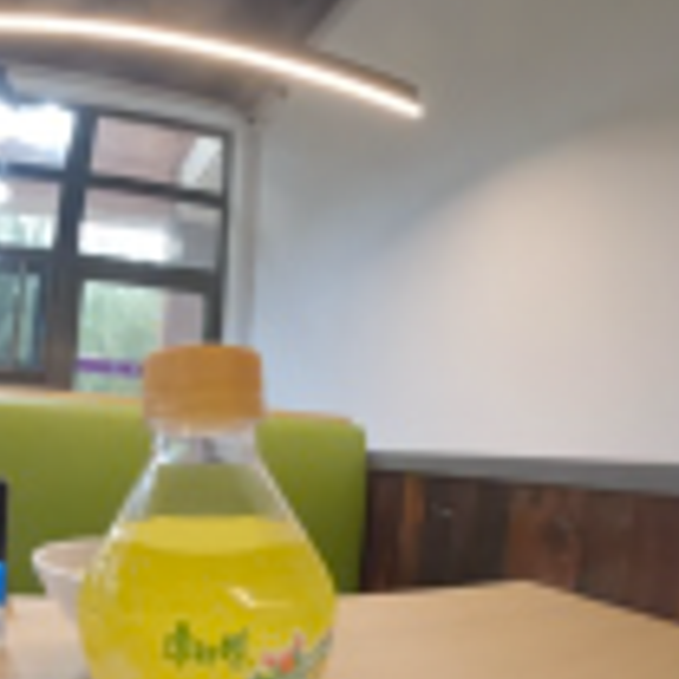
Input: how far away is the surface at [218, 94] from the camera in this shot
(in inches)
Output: 133.6 inches.
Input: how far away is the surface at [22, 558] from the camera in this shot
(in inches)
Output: 39.4 inches.
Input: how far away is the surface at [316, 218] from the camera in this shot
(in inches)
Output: 100.6 inches.
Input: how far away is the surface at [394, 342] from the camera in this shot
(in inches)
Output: 75.5 inches.
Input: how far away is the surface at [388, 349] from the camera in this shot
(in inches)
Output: 77.0 inches.
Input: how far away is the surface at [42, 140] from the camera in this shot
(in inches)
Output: 114.5 inches.
